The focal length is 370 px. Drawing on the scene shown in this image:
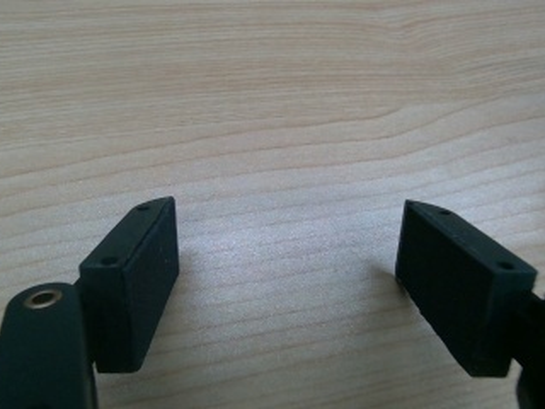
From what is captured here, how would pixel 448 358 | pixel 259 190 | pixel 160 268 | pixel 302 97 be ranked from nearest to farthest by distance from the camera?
1. pixel 160 268
2. pixel 448 358
3. pixel 259 190
4. pixel 302 97

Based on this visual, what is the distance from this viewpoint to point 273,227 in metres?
0.117

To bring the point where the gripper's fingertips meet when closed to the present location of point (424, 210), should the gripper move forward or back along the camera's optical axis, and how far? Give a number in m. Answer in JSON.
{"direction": "back", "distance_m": 0.026}

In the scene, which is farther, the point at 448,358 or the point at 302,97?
the point at 302,97

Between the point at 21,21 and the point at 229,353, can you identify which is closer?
the point at 229,353

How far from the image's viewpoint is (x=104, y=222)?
0.113 metres

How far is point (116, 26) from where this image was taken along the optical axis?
0.159 meters

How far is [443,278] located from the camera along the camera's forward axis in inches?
3.11

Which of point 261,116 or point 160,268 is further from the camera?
point 261,116

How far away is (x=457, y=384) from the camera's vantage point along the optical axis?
0.098 metres

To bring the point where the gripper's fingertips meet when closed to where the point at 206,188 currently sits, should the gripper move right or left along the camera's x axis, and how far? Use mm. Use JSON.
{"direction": "left", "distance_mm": 26}

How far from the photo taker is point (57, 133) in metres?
0.128

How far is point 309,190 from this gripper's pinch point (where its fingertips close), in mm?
18

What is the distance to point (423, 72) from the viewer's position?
0.156m

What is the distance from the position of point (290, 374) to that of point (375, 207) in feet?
0.192

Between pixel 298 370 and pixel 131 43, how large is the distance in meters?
0.142

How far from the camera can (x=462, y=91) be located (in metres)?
0.152

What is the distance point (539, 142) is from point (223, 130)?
0.383 feet

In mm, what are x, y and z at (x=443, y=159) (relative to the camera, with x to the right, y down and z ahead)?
(61, -16, 134)

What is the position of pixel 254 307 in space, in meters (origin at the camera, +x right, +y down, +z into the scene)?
(-0.005, 0.029, 0.104)

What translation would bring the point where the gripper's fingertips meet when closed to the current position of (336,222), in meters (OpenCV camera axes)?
(0.016, -0.002, 0.005)

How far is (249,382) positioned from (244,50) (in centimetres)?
12.7

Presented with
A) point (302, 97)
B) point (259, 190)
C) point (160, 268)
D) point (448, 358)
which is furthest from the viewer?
point (302, 97)

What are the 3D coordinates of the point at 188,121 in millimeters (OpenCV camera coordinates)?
(-31, -31, 135)

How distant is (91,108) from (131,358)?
10.3 cm

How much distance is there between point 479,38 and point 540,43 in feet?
0.089

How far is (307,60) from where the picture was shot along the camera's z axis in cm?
15.6
